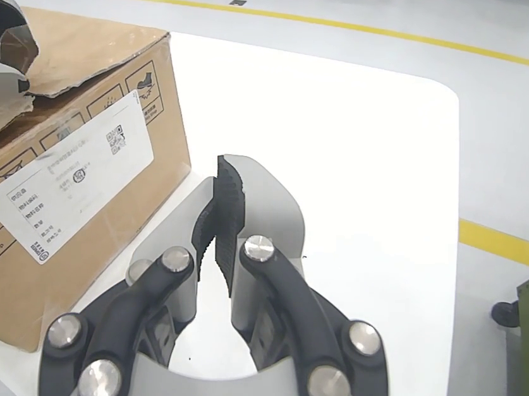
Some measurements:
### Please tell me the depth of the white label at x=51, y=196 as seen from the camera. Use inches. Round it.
approximately 8 inches

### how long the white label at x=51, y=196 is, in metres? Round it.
approximately 0.13 metres

